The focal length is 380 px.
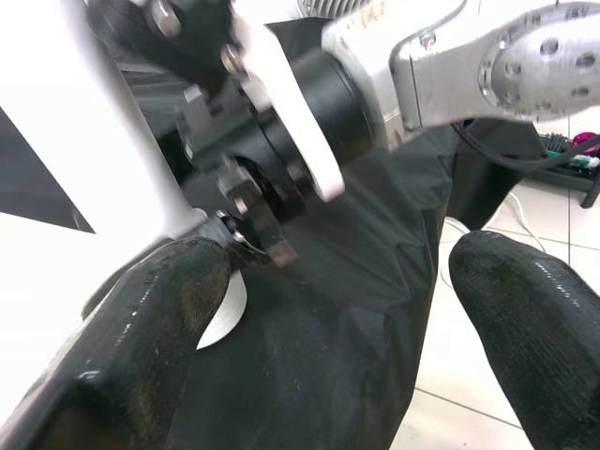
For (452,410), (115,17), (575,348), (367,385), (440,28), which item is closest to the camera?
(575,348)

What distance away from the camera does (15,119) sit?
11.1 cm

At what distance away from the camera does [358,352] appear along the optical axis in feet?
0.603

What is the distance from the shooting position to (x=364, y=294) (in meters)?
0.206

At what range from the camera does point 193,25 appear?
0.094 metres

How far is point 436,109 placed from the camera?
14.2 centimetres

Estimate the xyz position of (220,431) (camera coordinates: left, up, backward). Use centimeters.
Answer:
(3.6, -9.1, -16.6)

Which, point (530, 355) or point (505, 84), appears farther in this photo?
point (505, 84)

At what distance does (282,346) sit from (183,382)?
0.397 feet

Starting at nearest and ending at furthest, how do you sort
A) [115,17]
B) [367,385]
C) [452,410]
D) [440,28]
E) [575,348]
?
[575,348] < [115,17] < [440,28] < [367,385] < [452,410]

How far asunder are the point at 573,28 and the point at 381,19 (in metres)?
0.060

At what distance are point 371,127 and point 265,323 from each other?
115 mm

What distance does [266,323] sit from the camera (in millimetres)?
201

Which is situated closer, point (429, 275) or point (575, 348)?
point (575, 348)

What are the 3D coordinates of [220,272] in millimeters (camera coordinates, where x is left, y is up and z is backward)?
(21, -13, -97)

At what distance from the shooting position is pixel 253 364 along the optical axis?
186 millimetres

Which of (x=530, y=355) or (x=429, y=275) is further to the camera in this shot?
(x=429, y=275)

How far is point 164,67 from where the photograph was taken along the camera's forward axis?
0.329 ft

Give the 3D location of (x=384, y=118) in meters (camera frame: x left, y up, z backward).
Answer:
(-0.029, 0.037, -0.138)

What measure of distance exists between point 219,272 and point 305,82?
0.074m

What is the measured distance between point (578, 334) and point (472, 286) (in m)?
0.032

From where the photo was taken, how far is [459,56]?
0.418 feet

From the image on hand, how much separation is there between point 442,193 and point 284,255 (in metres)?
0.158
